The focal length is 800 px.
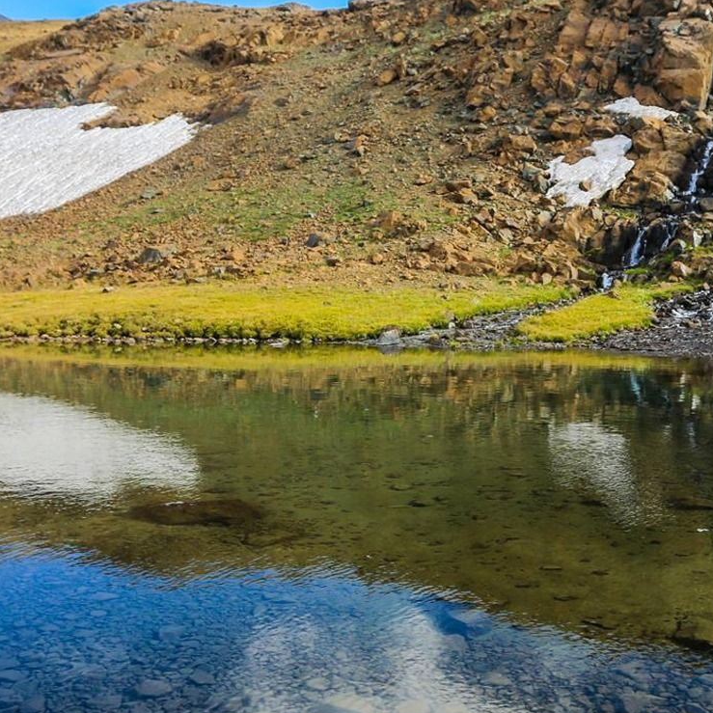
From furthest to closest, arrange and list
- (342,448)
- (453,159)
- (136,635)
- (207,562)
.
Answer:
1. (453,159)
2. (342,448)
3. (207,562)
4. (136,635)

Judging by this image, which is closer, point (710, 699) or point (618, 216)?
point (710, 699)

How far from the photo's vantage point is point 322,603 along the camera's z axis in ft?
38.4

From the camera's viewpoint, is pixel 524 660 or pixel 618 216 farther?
pixel 618 216

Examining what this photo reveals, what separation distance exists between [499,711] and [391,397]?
74.4 ft

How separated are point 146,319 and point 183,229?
79.7 feet

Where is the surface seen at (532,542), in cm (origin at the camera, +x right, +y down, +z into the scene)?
(321, 340, 1428)

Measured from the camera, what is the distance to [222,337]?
52.6m

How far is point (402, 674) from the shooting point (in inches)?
372

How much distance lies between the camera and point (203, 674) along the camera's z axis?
31.1 feet

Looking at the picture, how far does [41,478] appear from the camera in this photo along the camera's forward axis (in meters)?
19.5

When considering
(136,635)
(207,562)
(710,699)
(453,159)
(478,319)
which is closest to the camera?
(710,699)

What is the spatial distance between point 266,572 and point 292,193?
70.0m

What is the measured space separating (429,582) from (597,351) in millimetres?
35361

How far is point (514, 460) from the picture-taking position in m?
20.7

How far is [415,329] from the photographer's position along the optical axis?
52415 millimetres

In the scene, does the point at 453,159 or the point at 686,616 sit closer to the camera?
the point at 686,616

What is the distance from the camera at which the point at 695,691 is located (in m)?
8.83

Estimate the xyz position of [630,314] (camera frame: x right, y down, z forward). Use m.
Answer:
(18.73, -2.90, 53.88)

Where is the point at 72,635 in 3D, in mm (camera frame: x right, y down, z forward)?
(-3778, 3728, 10725)

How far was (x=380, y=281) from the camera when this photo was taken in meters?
63.1

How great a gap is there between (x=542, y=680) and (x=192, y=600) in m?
5.37

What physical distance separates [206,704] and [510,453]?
1407cm
